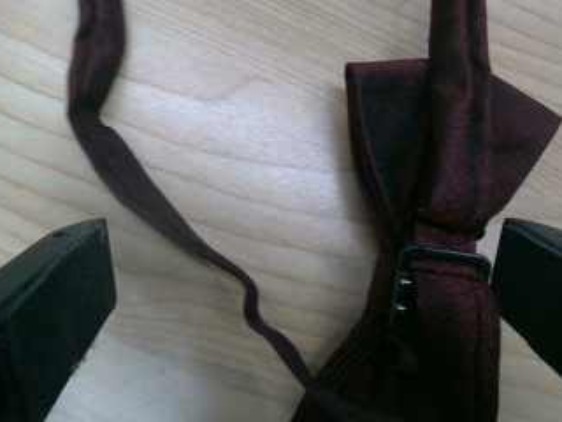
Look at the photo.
The range from the camera to point (461, 261) is 7.4 centimetres.
Point (343, 247) is at a depth of 11.3 centimetres.
The depth of point (136, 95) is 11.2 centimetres.
Of point (83, 384) and point (446, 218), the lower depth value goes to point (446, 218).
From where the picture was taken, point (248, 299) is about 11.0 centimetres away.
